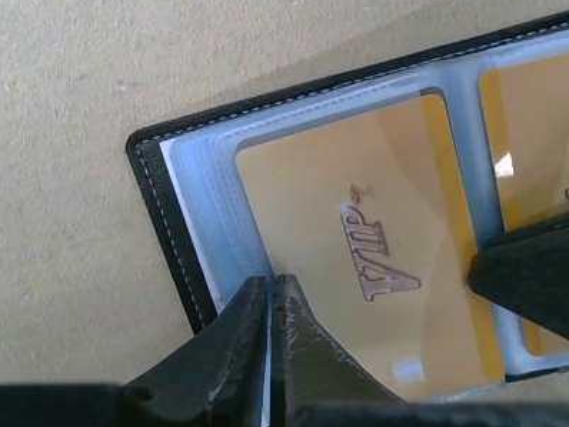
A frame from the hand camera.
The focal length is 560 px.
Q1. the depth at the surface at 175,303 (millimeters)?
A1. 161 millimetres.

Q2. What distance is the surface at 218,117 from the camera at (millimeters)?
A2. 151 millimetres.

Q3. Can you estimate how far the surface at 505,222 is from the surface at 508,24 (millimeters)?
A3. 61 millimetres.

